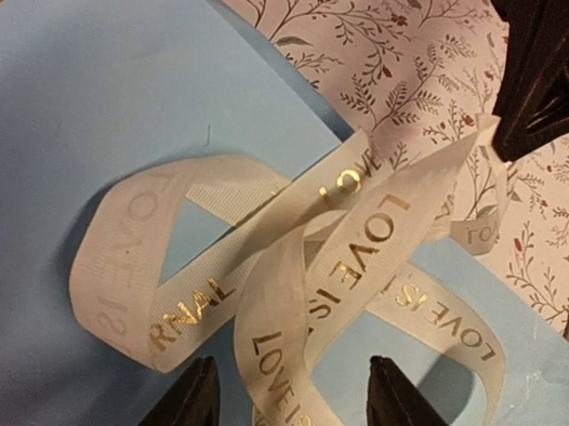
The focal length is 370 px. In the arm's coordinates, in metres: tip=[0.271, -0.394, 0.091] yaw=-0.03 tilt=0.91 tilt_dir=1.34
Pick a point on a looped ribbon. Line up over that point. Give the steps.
Looped ribbon: at (360, 248)
Going straight down, the gripper lands at: (278, 371)
Gap right in the image ≈ 0.021 m
Gap up in the image ≈ 0.038 m
Image right, in the arm's axes = (cos(yaw), sin(yaw)) = (cos(-0.03), sin(-0.03)) = (1.000, -0.030)
Image up, in the arm's axes = (-sin(yaw), cos(yaw)) = (0.030, 1.000)
Move = gap right × image right + gap up × image up = 0.021 × (1.000, -0.030) + 0.038 × (0.030, 1.000) = (0.022, 0.037) m
Target = tip + move = (0.271, -0.394) + (0.022, 0.037) = (0.293, -0.357) m
Distance to move = √(0.022² + 0.037²) = 0.043 m
Lined up to begin with (within 0.02 m)? 0.043 ≥ 0.02, so no
